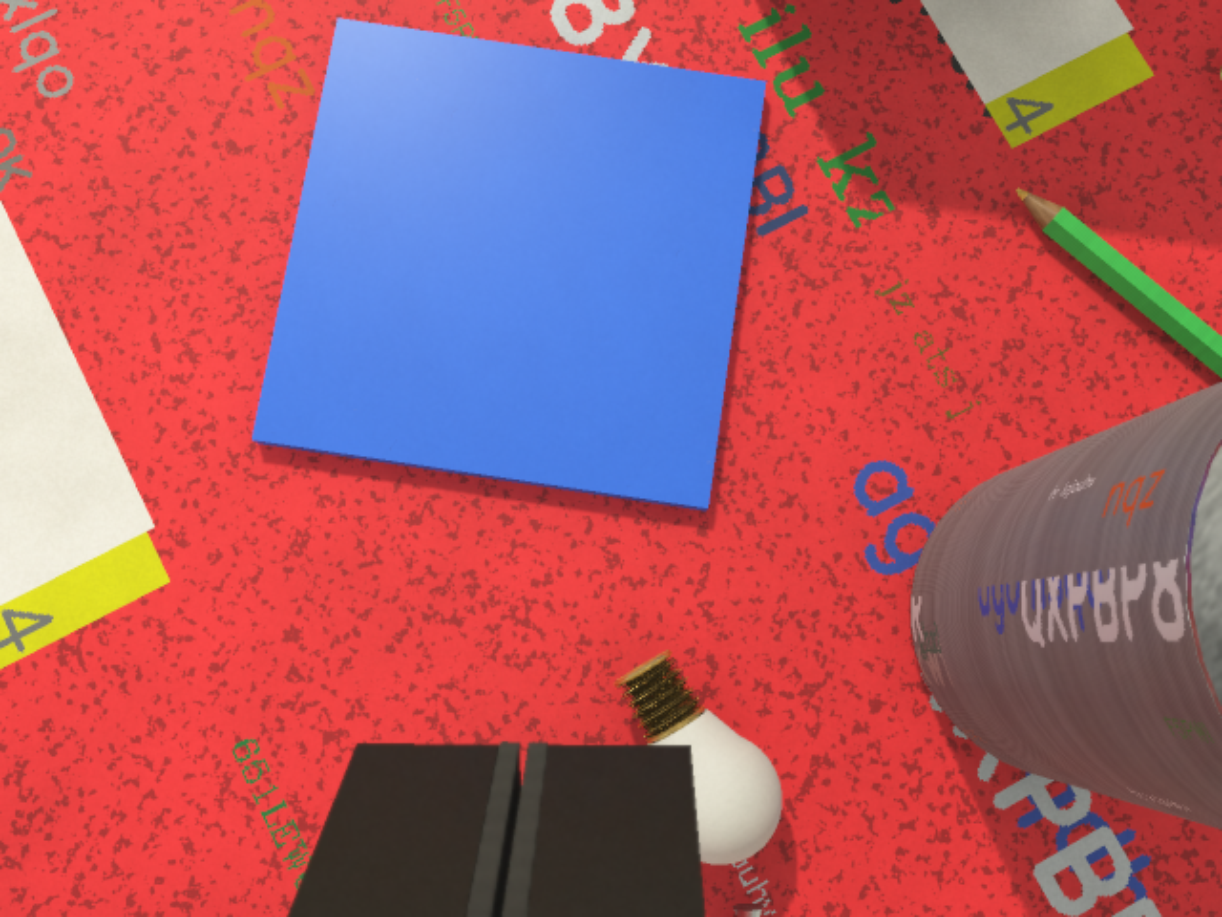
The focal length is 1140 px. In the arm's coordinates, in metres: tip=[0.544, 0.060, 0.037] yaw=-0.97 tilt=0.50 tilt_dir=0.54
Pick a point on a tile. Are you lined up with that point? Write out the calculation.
Tile: at (514, 266)
Going straight down, the gripper lands at: (561, 706)
Offset right in the picture ≈ -0.011 m
Offset up in the picture ≈ 0.095 m
Picture right, in the arm's axes = (cos(yaw), sin(yaw)) = (cos(-0.97), sin(-0.97)) = (0.565, -0.825)
Picture up, in the arm's axes = (-sin(yaw), cos(yaw)) = (0.825, 0.565)
Move = offset right * picture right + offset up * picture up = -0.011 * (0.565, -0.825) + 0.095 * (0.825, 0.565) = (0.072, 0.063) m
Goal = tip + move = (0.544, 0.060) + (0.072, 0.063) = (0.616, 0.123) m
Length of the move = sqrt(0.072^2 + 0.063^2) = 0.096 m
Lined up (within 0.02 m)? 0.096 >= 0.02, so no
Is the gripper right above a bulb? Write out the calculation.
Bulb: at (720, 763)
Going straight down, the gripper lands at: (561, 706)
Offset right in the picture ≈ 0.031 m
Offset up in the picture ≈ -0.009 m
Picture right, in the arm's axes = (cos(yaw), sin(yaw)) = (cos(-0.97), sin(-0.97)) = (0.565, -0.825)
Picture up, in the arm's axes = (-sin(yaw), cos(yaw)) = (0.825, 0.565)
Move = offset right * picture right + offset up * picture up = 0.031 * (0.565, -0.825) + (-0.009) * (0.825, 0.565) = (0.010, -0.031) m
Goal = tip + move = (0.544, 0.060) + (0.010, -0.031) = (0.554, 0.029) m
Length of the move = sqrt(0.010^2 + (-0.031)^2) = 0.033 m
Lined up (within 0.02 m)? 0.033 >= 0.02, so no
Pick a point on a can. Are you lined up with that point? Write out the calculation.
Can: at (1089, 612)
Going straight down, the gripper lands at: (561, 706)
Offset right in the picture ≈ 0.073 m
Offset up in the picture ≈ 0.018 m
Picture right, in the arm's axes = (cos(yaw), sin(yaw)) = (cos(-0.97), sin(-0.97)) = (0.565, -0.825)
Picture up, in the arm's axes = (-sin(yaw), cos(yaw)) = (0.825, 0.565)
Move = offset right * picture right + offset up * picture up = 0.073 * (0.565, -0.825) + 0.018 * (0.825, 0.565) = (0.056, -0.050) m
Goal = tip + move = (0.544, 0.060) + (0.056, -0.050) = (0.600, 0.010) m
Length of the move = sqrt(0.056^2 + (-0.050)^2) = 0.075 m
Lined up (within 0.02 m)? 0.075 >= 0.02, so no
